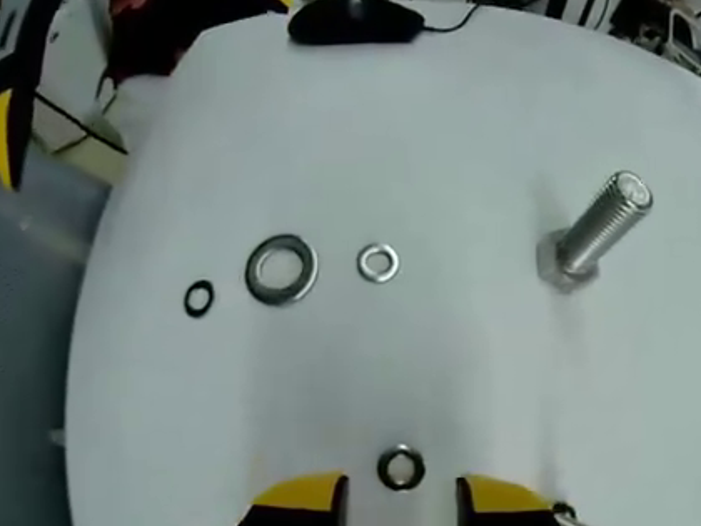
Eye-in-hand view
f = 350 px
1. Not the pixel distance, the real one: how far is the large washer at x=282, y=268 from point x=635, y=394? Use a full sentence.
The real-world distance between the large washer at x=282, y=268 and point x=635, y=394 is approximately 182 mm.
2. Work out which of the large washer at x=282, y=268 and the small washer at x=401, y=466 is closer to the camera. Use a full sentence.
Weighing the large washer at x=282, y=268 against the small washer at x=401, y=466 for camera distance, the nearer is the small washer.
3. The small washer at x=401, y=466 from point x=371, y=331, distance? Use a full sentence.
The small washer at x=401, y=466 and point x=371, y=331 sit about 58 mm from each other.
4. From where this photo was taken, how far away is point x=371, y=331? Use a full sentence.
In this image, the depth of point x=371, y=331 is roughly 149 mm.
